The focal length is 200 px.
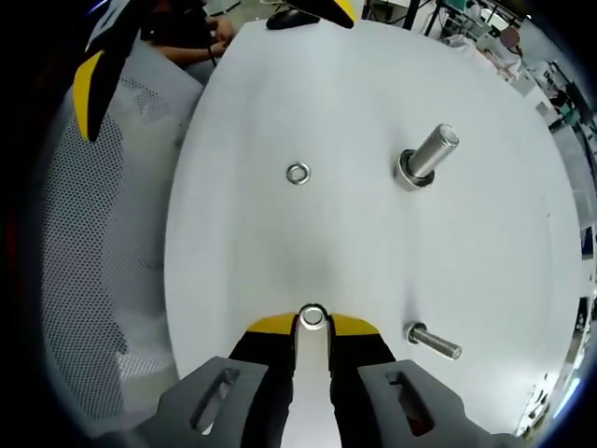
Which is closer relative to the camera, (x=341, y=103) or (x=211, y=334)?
(x=211, y=334)

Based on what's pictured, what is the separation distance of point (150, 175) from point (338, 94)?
21.5 centimetres

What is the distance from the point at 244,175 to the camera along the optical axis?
15.9cm

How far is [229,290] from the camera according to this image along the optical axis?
0.460 feet

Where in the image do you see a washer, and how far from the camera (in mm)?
(313, 315), 127 mm

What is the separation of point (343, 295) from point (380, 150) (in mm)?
128

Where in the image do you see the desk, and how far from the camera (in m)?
[242,242], 0.147 m

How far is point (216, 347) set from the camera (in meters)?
0.130

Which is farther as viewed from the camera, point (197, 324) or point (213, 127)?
point (213, 127)

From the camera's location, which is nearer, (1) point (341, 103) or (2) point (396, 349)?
(2) point (396, 349)

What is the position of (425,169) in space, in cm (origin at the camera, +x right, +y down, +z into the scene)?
(9.1, -4.5, 12.6)

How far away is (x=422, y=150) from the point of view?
0.116m

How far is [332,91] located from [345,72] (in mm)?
49

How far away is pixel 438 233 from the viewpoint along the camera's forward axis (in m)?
0.145

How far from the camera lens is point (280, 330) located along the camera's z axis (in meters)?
0.083

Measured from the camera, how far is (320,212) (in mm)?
151

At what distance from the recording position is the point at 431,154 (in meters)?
0.109

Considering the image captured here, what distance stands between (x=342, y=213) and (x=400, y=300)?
8.3cm

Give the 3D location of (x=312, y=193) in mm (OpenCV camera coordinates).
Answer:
(5, -27, 154)
